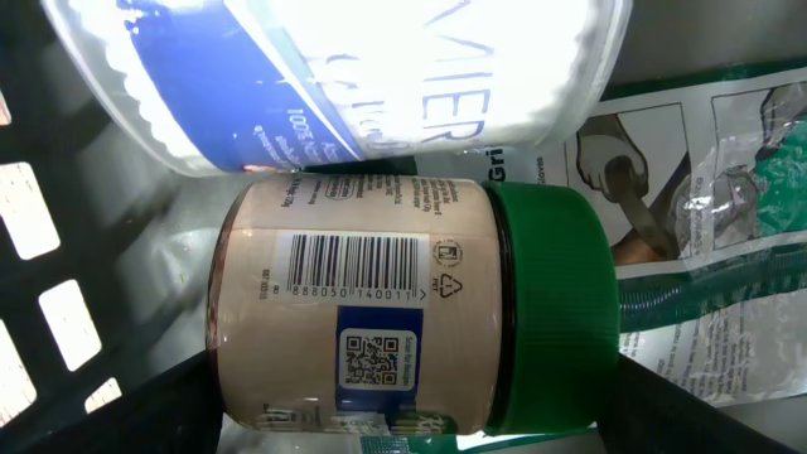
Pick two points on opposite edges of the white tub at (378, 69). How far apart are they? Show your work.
True size ~ 8.9 cm
Edges: (91, 88), (603, 88)
Size in pixels = 603 - 91 = 512 px
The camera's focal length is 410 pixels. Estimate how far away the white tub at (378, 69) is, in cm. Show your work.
Depth = focal length * true size / size in pixels = 410 * 8.9 / 512 = 7.1 cm
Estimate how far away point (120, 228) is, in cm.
13.8
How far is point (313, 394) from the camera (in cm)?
8.0
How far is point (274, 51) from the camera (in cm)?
6.4
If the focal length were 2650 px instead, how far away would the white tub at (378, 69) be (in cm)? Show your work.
Depth = focal length * true size / size in pixels = 2650 * 8.9 / 512 = 46.1 cm
